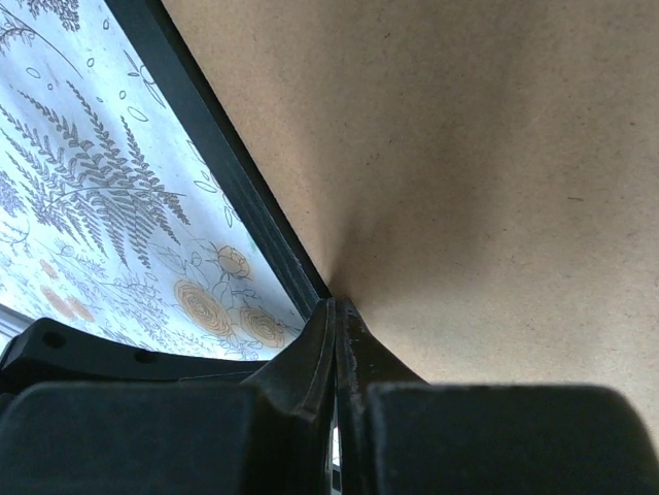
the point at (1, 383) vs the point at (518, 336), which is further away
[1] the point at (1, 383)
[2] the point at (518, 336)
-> [1] the point at (1, 383)
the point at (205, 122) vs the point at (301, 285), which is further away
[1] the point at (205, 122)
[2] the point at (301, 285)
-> [2] the point at (301, 285)
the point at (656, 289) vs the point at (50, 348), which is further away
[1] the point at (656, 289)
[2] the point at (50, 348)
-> [2] the point at (50, 348)
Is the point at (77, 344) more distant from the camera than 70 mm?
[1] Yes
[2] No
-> [1] Yes
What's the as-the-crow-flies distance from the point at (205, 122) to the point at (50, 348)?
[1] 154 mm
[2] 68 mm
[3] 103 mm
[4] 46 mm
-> [3] 103 mm
